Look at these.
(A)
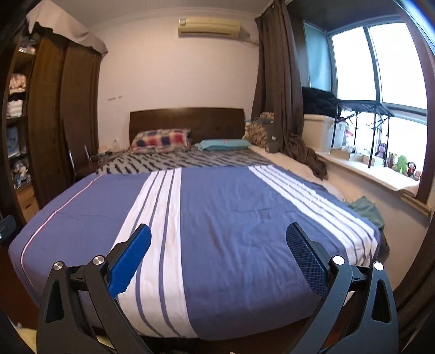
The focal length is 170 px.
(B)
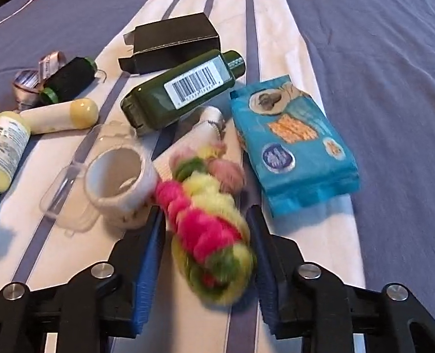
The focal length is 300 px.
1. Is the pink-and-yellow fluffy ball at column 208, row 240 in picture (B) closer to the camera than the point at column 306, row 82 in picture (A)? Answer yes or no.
yes
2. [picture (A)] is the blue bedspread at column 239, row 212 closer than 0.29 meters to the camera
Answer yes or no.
no
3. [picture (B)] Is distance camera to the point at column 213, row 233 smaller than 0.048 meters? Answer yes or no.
no
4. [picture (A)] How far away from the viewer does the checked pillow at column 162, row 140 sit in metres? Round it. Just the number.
1.6
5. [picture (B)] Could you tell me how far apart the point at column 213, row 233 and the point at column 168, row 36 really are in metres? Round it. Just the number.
0.2
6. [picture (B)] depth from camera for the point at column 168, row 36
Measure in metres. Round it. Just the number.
0.2
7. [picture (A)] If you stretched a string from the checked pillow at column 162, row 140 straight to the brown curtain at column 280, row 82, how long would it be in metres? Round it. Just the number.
1.4
